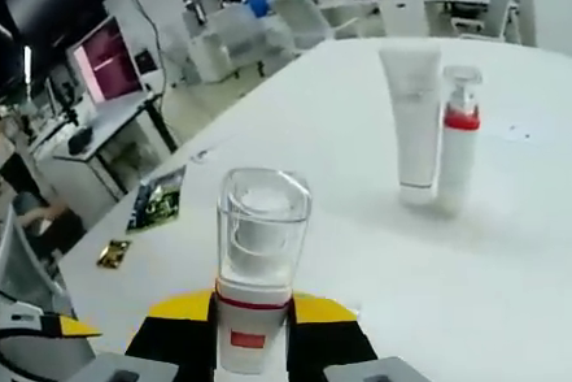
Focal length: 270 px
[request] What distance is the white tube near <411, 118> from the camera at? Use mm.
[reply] 226 mm
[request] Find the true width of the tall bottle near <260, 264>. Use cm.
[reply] 2.7 cm
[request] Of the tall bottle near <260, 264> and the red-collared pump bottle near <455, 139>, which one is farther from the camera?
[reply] the red-collared pump bottle
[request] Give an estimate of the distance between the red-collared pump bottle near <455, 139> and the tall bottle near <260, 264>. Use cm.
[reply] 22.8 cm
